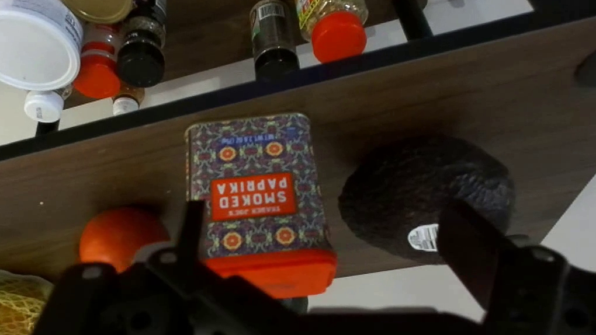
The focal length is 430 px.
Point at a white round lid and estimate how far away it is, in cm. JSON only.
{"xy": [44, 102], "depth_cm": 48.6}
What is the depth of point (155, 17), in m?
0.499
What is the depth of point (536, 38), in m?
0.194
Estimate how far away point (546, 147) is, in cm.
27.2
